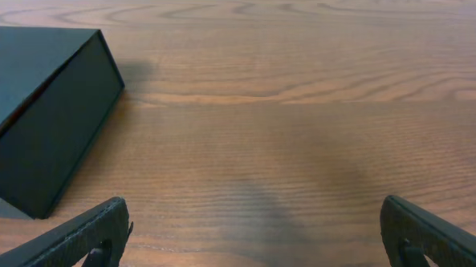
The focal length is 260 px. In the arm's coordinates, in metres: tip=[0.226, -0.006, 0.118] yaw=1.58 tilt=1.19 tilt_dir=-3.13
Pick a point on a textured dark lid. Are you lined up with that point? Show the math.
Textured dark lid: at (34, 49)
Going straight down, the gripper lands: below the image
Offset right in the image ~ -0.207 m
Offset up in the image ~ 0.178 m
Image right, in the arm's axes = (cos(yaw), sin(yaw)) = (cos(1.58), sin(1.58)) = (-0.009, 1.000)
Image up, in the arm's axes = (-sin(yaw), cos(yaw)) = (-1.000, -0.009)
Move = offset right * image right + offset up * image up = -0.207 * (-0.009, 1.000) + 0.178 * (-1.000, -0.009) = (-0.176, -0.209) m
Goal = tip + move = (0.226, -0.006) + (-0.176, -0.209) = (0.050, -0.215) m
Distance to move = sqrt((-0.176)**2 + (-0.209)**2) = 0.273 m
Lined up (within 0.02 m)? 0.273 >= 0.02, so no
